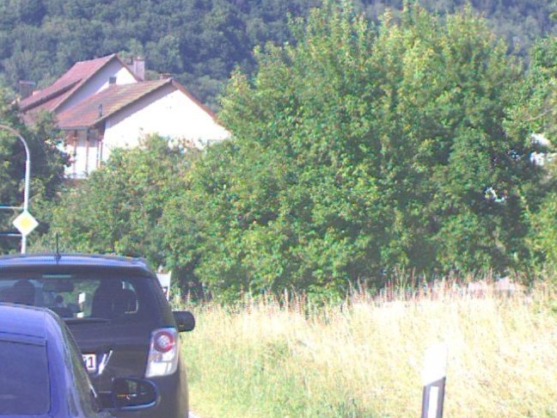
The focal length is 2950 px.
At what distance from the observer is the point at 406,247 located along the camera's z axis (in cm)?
5750

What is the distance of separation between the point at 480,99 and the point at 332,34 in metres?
12.9

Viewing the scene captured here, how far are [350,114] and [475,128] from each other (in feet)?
46.9

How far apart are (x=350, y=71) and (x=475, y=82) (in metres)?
12.6

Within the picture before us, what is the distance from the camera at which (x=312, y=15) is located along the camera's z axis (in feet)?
192

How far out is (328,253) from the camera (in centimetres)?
5633

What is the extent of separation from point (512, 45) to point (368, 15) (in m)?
13.3

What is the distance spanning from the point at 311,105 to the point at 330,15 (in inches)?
75.7

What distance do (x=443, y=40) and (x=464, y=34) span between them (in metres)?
13.0

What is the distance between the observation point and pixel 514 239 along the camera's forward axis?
230 ft

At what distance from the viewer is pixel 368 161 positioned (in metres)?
57.4

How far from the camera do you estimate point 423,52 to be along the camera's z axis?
5890cm

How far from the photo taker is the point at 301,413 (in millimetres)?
27024

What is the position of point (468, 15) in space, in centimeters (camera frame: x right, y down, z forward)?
(460, -466, 7196)

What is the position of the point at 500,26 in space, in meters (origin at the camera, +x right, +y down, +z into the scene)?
(5.36, -4.39, 71.56)

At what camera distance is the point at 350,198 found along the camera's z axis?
56.9 m

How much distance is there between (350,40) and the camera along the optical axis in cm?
5804

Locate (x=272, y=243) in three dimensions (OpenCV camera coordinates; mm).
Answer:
(-109, 677, 57452)
